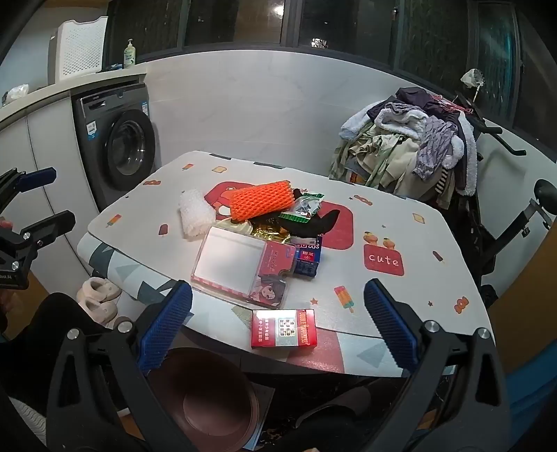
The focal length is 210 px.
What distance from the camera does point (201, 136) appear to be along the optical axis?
1.261 m

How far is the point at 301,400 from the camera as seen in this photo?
53.4cm

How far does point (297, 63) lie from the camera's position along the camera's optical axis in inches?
38.70

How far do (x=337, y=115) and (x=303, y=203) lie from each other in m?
1.045

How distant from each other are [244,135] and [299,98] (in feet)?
1.350

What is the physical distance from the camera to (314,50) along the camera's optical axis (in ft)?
3.270

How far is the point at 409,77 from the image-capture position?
40.41 inches

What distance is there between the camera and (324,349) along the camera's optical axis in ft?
0.868

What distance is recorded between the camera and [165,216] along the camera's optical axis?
45.9 cm

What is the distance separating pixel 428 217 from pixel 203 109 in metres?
1.314

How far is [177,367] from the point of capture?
0.374 m

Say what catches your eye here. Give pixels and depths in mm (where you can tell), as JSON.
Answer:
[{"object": "blue box", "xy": [308, 259], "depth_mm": 346}, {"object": "green wrapper", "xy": [303, 209], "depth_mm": 381}, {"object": "cigarette pack", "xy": [283, 328], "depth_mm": 264}, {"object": "bin", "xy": [216, 403]}]

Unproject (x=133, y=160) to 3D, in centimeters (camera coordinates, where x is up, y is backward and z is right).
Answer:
(38.7, -107.4, -90.6)

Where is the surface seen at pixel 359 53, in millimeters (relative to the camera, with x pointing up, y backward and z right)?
(1153, -1038, 551)

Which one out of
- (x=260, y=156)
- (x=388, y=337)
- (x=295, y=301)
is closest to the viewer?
(x=388, y=337)

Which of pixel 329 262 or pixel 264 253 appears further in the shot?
pixel 329 262

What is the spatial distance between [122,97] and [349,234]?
1.280 metres

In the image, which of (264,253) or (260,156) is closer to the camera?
(264,253)
